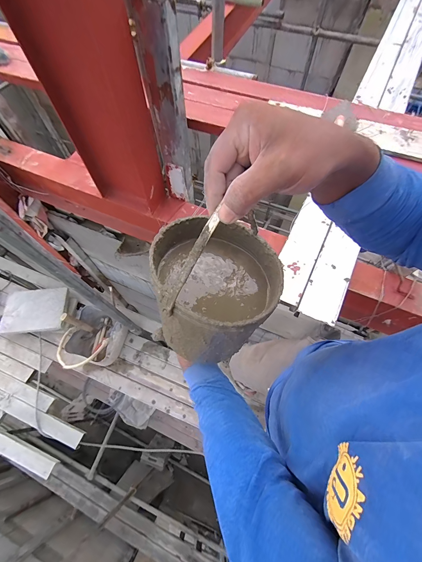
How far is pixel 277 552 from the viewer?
26.0cm

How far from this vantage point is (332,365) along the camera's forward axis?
38.2cm

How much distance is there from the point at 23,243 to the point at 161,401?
3.680 ft

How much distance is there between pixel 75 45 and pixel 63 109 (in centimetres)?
15.2

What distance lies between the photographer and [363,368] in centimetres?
32.2

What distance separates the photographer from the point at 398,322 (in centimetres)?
88.9

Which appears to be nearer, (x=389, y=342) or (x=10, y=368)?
(x=389, y=342)

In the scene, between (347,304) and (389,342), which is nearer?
(389,342)

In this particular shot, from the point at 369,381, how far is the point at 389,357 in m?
0.04

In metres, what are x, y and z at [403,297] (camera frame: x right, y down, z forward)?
(0.552, 0.047, 0.726)

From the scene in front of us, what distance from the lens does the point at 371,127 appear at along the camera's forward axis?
90.2 centimetres

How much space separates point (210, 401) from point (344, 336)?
819 mm

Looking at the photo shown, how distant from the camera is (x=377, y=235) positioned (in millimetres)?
326

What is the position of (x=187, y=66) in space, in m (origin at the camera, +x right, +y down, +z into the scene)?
(-0.101, -0.931, 1.097)

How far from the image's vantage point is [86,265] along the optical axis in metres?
1.75

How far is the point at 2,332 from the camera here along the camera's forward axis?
1.47 meters

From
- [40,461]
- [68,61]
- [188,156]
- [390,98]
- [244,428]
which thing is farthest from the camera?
[40,461]

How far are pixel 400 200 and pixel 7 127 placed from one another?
1.36 m

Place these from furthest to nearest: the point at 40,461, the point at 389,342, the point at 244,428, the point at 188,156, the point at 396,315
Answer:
1. the point at 40,461
2. the point at 396,315
3. the point at 188,156
4. the point at 244,428
5. the point at 389,342

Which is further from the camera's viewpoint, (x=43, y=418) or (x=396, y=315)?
(x=43, y=418)

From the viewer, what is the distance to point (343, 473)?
0.23 meters

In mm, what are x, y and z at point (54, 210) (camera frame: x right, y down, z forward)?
(-847, -379, 1366)

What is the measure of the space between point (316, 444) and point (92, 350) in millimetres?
1459
